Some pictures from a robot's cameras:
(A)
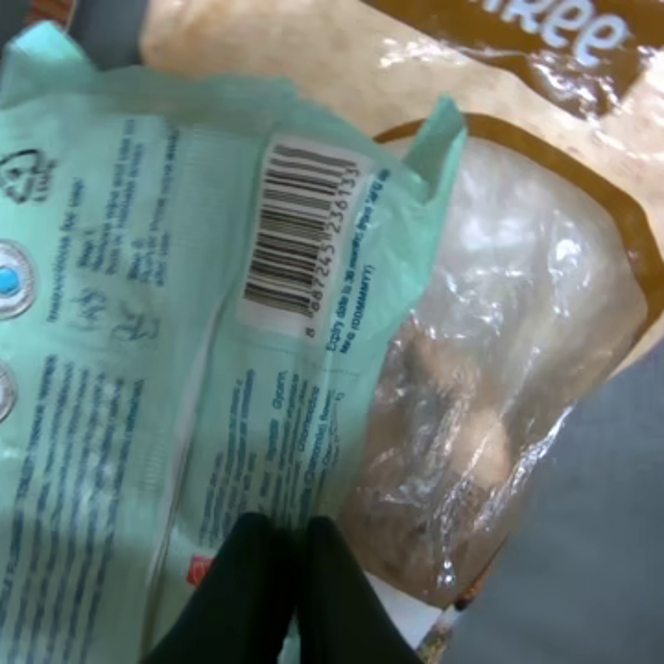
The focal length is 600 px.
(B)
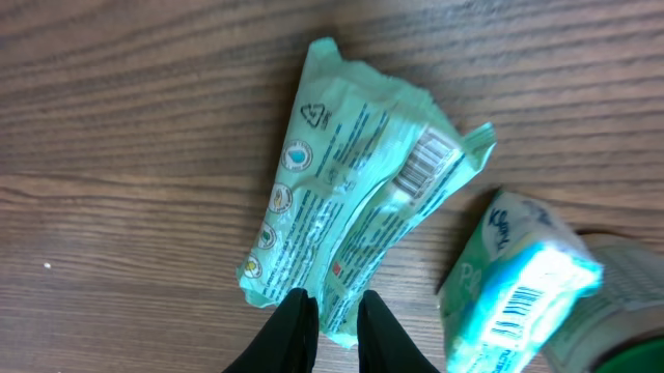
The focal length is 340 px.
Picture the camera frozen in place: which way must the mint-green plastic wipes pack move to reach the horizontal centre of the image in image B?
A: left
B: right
A
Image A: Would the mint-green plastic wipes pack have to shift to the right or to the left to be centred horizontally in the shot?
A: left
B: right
B
